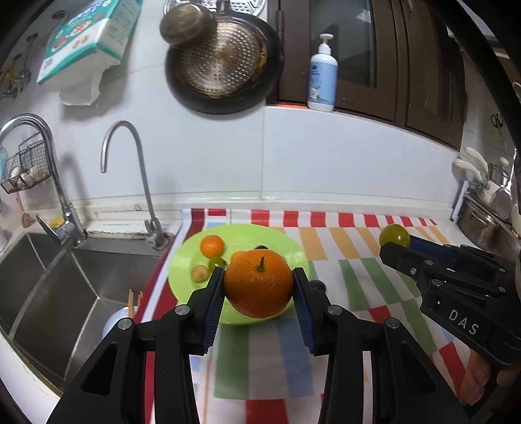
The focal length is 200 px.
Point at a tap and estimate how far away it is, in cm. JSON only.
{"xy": [156, 239], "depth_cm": 35.5}
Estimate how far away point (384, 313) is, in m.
0.233
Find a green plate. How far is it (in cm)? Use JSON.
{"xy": [237, 236], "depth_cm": 37.6}
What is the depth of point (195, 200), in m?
0.435
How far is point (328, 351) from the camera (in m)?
0.064
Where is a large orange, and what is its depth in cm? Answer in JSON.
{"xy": [259, 277], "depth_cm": 9.3}
